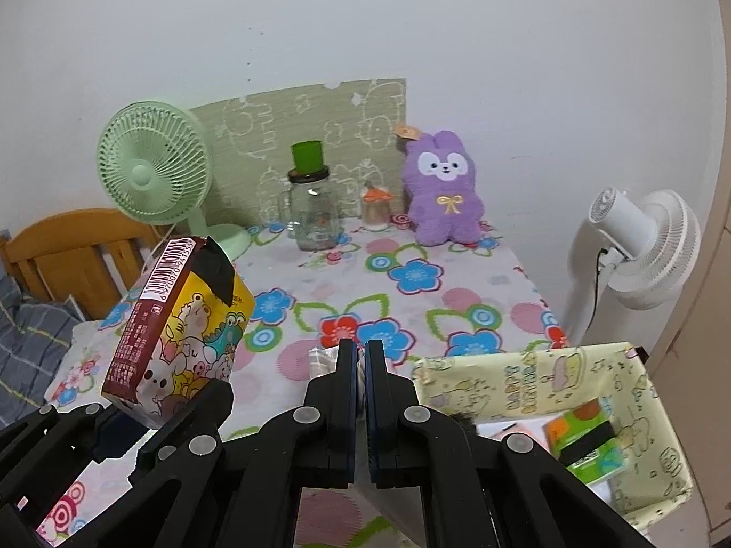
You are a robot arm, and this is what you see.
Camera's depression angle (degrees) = 34
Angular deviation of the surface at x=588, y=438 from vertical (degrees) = 51
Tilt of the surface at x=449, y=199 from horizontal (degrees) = 54
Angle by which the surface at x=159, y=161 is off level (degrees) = 88
